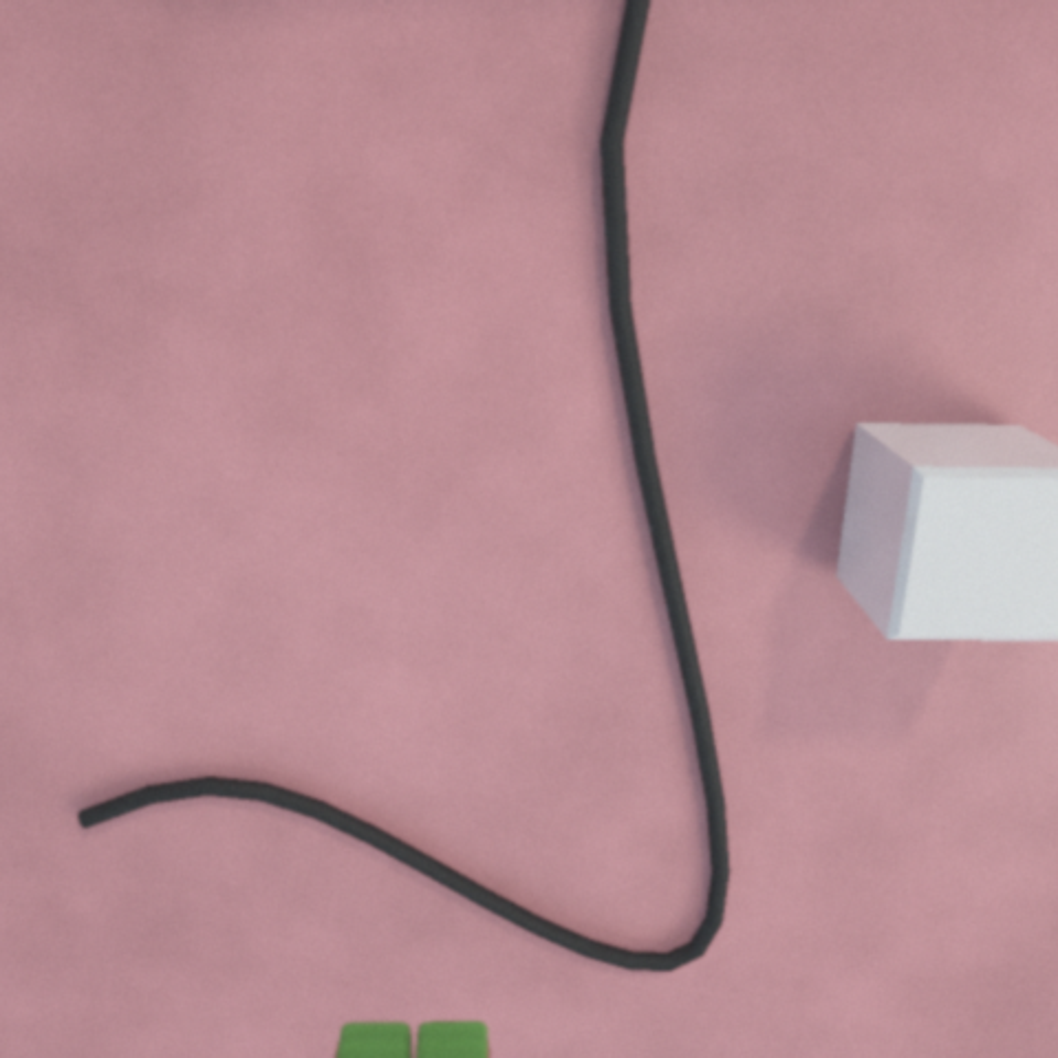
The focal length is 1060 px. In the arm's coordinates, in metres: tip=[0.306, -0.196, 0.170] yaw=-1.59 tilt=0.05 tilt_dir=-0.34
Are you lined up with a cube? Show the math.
Cube: pixel (964, 530)
Going straight down, the gripper lands at: (449, 606)
Error right in the picture ≈ 0.091 m
Error up in the picture ≈ 0.029 m
Picture right, in the arm's axes = (cos(yaw), sin(yaw)) = (cos(-1.59), sin(-1.59)) = (-0.019, -1.000)
Picture up, in the arm's axes = (-sin(yaw), cos(yaw)) = (1.000, -0.019)
Move = error right × picture right + error up × picture up = 0.091 × (-0.019, -1.000) + 0.029 × (1.000, -0.019) = (0.027, -0.092) m
Target = tip + move = (0.306, -0.196) + (0.027, -0.092) = (0.333, -0.288) m
Length of the move = √(0.027² + (-0.092)²) = 0.096 m
Lined up (within 0.02 m)? 0.096 ≥ 0.02, so no
